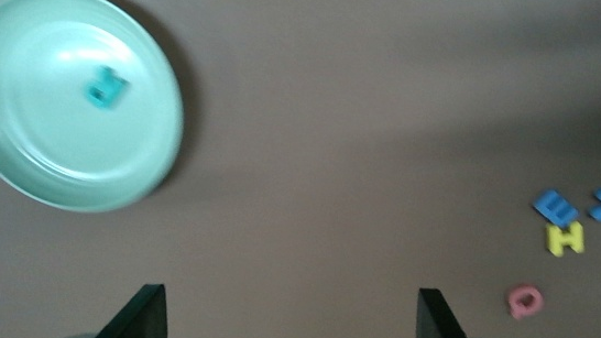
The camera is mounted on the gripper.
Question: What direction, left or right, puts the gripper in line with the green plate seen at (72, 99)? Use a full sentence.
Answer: Measured against the claw, the green plate seen at (72, 99) lies left.

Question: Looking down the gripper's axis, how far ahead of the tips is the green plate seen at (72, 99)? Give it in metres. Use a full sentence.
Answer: Ignoring sideways offset, the green plate seen at (72, 99) is ahead of the fingertips along the gripper's axis by 0.233 metres.

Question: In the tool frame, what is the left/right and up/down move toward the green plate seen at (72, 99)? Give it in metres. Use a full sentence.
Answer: The alignment correction needed for the green plate seen at (72, 99) in the gripper frame is 0.217 metres left and 0.086 metres up.

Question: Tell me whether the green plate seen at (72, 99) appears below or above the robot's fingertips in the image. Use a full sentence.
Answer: The green plate seen at (72, 99) appears above the robot's fingertips in the image.

